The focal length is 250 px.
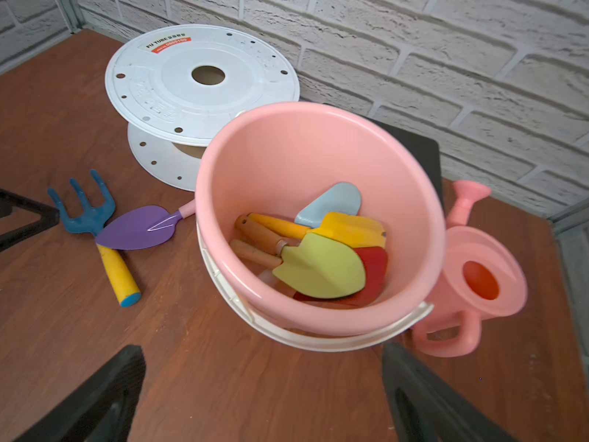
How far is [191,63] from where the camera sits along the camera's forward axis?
0.397m

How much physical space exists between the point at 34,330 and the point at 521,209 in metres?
0.801

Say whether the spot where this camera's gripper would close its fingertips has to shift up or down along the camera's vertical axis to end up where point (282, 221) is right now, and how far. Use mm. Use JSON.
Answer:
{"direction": "up", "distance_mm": 48}

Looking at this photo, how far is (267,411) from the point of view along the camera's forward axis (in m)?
0.285

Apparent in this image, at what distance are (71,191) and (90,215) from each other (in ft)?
0.204

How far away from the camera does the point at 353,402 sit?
313 mm

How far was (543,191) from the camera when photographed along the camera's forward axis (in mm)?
538

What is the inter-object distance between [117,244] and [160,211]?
7.3 centimetres

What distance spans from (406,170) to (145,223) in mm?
347

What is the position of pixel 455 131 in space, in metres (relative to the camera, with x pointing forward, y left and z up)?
(0.510, -0.299, 0.159)

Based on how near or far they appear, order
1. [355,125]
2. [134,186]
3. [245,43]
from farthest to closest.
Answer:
[245,43] > [134,186] > [355,125]

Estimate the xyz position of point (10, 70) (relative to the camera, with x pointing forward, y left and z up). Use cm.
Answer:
(42.8, 58.0, 28.7)

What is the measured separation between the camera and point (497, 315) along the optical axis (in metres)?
0.276

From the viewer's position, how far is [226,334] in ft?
1.017

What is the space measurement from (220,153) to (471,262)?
0.958 feet

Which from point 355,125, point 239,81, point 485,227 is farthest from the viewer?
point 485,227

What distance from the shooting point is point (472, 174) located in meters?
0.559

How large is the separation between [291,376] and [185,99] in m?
0.386

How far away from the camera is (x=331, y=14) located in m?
0.430

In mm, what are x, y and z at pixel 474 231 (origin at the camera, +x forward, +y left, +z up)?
(320, -207, -11)

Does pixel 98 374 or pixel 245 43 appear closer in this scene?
pixel 98 374

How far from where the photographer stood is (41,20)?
1.688 feet

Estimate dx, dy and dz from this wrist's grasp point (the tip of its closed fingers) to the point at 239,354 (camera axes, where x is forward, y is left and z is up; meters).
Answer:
(0.209, 0.059, -0.105)

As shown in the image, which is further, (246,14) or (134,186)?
(246,14)

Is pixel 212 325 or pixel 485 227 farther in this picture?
pixel 485 227

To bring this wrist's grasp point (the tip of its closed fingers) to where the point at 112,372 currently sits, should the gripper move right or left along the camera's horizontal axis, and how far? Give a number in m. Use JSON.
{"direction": "left", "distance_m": 0.046}

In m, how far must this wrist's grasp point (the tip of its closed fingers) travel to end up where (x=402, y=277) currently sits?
0.156
